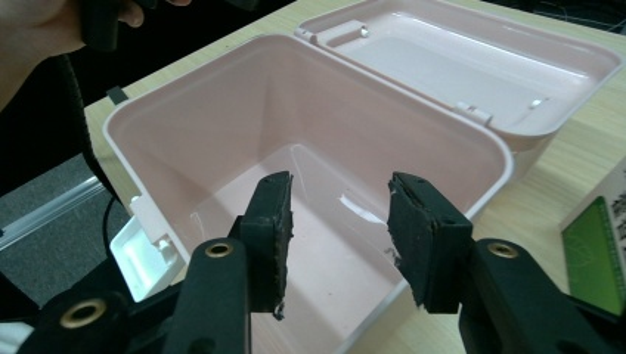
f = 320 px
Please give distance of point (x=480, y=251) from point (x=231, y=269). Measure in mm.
52 mm.
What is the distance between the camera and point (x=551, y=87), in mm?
244 mm.
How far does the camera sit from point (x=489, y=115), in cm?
17.0 cm.
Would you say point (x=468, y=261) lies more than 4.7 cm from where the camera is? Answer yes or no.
Yes.
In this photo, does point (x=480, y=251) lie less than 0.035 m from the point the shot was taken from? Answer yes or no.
No.
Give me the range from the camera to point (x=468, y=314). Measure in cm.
7.0 cm.
